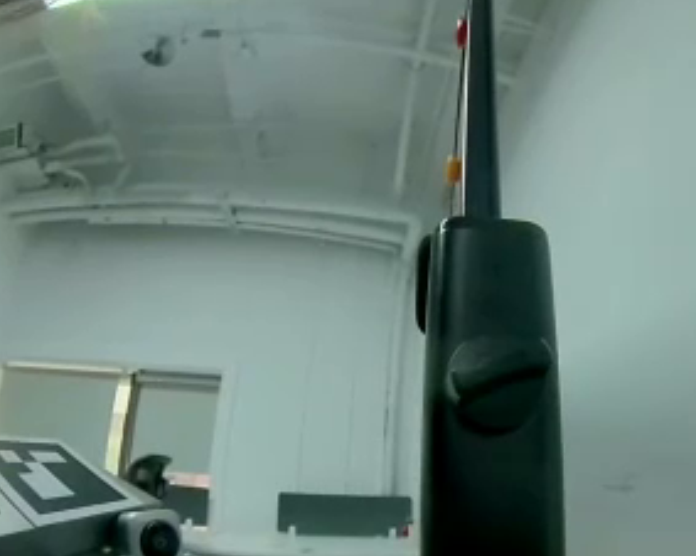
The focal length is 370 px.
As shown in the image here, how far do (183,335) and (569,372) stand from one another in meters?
2.393

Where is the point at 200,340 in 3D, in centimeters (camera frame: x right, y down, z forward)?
(-96.9, 36.4, 253.4)

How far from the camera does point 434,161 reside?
2696 mm

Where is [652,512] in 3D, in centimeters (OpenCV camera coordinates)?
(52.4, 40.1, 41.5)

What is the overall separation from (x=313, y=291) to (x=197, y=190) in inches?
38.80

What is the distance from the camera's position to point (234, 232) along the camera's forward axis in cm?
289.4

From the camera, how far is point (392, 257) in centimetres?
277.2

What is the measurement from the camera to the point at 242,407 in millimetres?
2291

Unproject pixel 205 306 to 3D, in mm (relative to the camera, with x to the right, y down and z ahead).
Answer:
(-955, 156, 2647)

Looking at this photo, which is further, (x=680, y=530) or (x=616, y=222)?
(x=616, y=222)

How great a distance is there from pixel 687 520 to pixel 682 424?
0.172m

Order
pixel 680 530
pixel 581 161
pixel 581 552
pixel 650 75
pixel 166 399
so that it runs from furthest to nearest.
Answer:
pixel 166 399
pixel 581 161
pixel 650 75
pixel 581 552
pixel 680 530

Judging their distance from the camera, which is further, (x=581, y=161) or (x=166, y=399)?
(x=166, y=399)

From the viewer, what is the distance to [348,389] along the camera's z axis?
91.28 inches

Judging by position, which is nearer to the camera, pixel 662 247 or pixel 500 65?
pixel 662 247

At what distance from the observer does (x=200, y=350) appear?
8.195ft

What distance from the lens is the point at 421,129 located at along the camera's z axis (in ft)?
8.614

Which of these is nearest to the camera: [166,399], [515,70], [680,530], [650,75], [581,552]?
[680,530]

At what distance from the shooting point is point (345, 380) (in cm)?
235.0

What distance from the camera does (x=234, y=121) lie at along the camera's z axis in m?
2.886

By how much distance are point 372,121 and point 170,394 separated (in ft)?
7.301

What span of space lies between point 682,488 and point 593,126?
1.076m

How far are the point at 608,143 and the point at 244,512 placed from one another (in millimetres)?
2430
